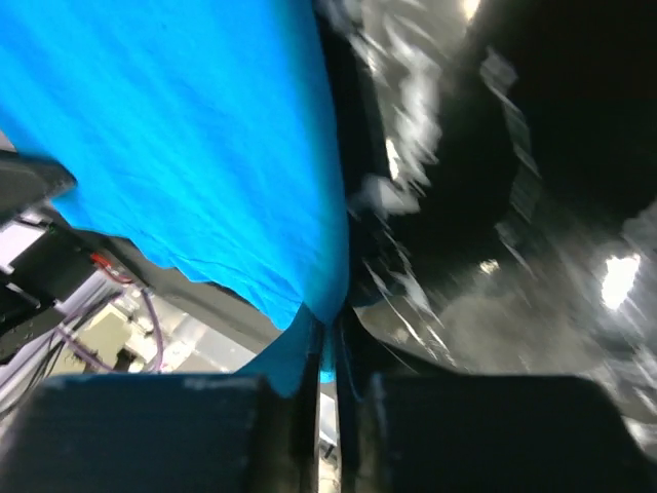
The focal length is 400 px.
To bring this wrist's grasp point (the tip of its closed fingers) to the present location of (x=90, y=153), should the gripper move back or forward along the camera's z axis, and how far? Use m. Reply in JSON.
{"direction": "forward", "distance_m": 0.032}

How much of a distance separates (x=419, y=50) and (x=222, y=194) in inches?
3.30

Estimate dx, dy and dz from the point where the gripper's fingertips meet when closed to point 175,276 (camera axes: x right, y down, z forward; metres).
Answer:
(-0.123, 0.001, 0.168)

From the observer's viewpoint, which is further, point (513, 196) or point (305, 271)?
point (305, 271)

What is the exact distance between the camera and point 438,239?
9.4cm

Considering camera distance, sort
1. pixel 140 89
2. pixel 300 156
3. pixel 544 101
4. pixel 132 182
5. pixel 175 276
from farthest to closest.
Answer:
pixel 175 276 > pixel 132 182 > pixel 140 89 > pixel 300 156 > pixel 544 101

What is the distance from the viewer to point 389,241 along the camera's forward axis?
10.6 cm

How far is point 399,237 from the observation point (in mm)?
103

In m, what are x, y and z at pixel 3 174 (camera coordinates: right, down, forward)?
(-0.177, -0.041, 0.214)

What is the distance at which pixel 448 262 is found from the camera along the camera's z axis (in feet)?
0.323

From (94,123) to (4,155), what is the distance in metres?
0.116

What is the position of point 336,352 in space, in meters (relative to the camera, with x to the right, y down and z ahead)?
(0.001, 0.024, 0.093)

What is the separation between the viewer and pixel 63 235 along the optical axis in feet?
1.329

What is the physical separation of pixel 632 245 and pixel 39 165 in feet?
0.873

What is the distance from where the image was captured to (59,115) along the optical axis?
0.549 feet

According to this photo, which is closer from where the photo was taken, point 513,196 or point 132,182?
point 513,196

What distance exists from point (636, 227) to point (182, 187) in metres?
0.132

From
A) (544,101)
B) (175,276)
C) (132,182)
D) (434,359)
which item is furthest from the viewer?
(175,276)

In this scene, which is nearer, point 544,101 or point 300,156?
point 544,101

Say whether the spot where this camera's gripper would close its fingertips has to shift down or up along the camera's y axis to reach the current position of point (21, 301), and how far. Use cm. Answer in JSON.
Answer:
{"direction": "down", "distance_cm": 2.8}

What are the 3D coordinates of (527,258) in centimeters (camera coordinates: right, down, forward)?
(4.0, 0.2, 8.2)

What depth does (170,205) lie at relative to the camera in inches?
6.65

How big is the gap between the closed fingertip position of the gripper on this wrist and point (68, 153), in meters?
0.159

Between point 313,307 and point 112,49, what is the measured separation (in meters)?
0.089

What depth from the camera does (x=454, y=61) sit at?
0.059 metres

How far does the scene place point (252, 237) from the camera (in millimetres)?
136

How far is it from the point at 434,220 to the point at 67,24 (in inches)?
4.34
